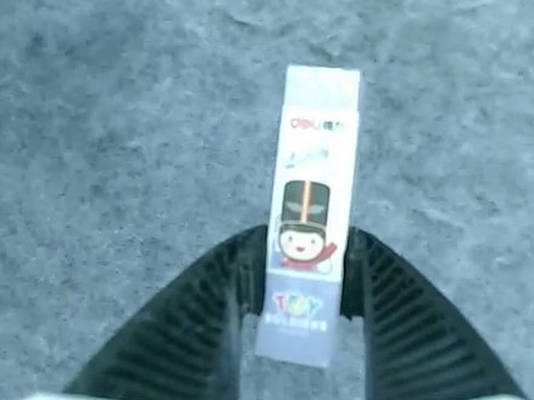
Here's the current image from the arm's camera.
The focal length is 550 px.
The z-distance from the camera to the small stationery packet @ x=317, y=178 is 120 mm.
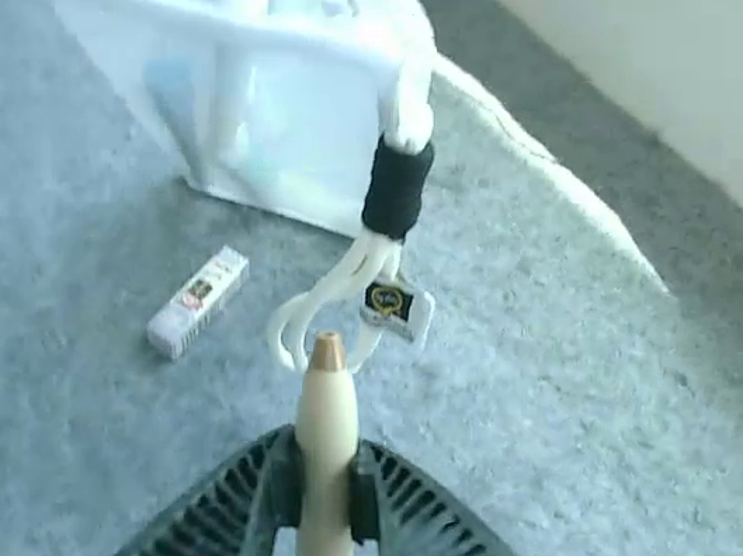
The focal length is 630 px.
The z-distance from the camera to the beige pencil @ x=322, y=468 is 121 mm.
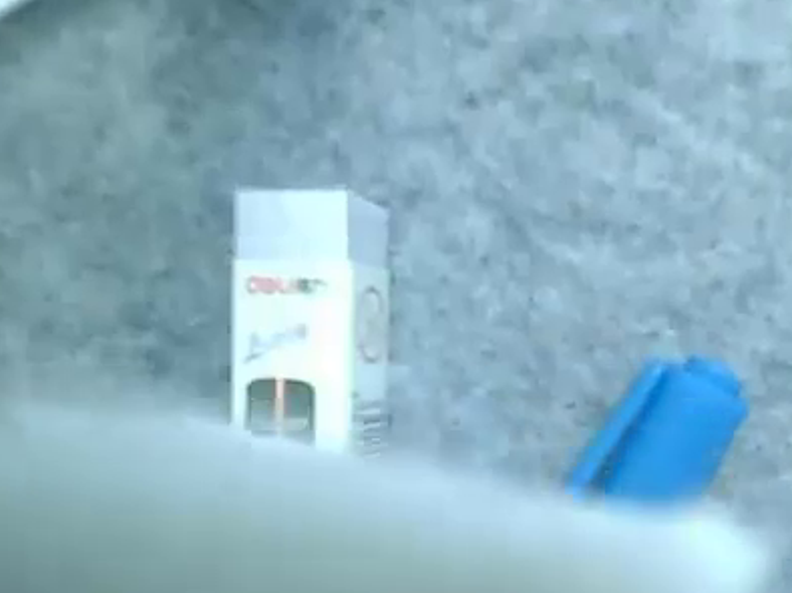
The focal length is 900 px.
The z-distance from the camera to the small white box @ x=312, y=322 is 111 mm.
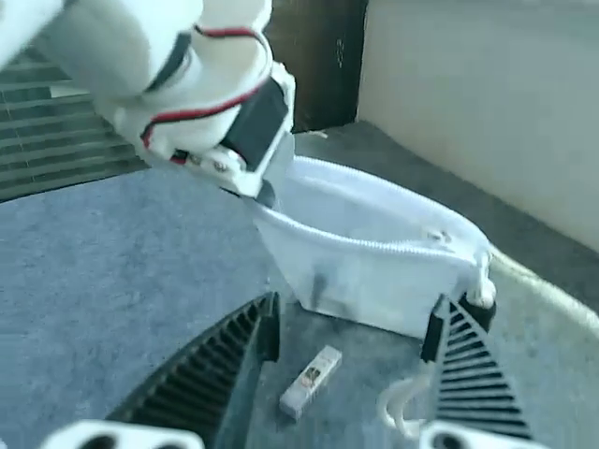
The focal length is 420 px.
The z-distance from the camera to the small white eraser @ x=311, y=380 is 305 mm.
